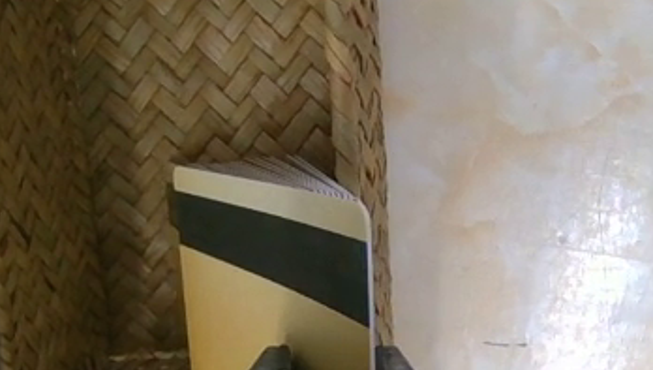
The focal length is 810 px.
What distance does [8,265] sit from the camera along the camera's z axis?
0.625 ft

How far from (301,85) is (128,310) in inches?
3.30

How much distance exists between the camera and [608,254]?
227 mm

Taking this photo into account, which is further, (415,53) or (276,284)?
(415,53)

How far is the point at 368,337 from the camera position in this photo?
0.128 meters

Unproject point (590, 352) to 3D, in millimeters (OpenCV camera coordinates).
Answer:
(77, 49, 232)

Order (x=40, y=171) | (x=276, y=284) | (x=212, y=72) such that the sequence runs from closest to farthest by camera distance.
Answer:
(x=276, y=284) < (x=40, y=171) < (x=212, y=72)

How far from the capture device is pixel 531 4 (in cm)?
22.0

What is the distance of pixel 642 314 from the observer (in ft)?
0.750

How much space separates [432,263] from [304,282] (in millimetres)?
98

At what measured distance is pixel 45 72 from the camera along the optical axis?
218 mm

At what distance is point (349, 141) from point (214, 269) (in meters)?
0.039

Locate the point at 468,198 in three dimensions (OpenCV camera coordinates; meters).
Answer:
(0.040, 0.004, 0.230)

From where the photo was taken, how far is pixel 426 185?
0.755 ft

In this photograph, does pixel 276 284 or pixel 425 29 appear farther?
pixel 425 29

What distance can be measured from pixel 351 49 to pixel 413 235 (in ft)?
0.251

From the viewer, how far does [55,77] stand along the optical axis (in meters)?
0.222

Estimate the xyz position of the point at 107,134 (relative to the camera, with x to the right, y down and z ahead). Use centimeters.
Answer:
(-6.2, -1.4, 23.7)

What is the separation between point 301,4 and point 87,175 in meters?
0.078

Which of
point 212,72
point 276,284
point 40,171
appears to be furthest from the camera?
point 212,72

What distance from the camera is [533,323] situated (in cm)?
23.3

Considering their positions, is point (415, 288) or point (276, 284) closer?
point (276, 284)

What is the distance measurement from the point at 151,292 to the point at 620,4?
0.506 ft
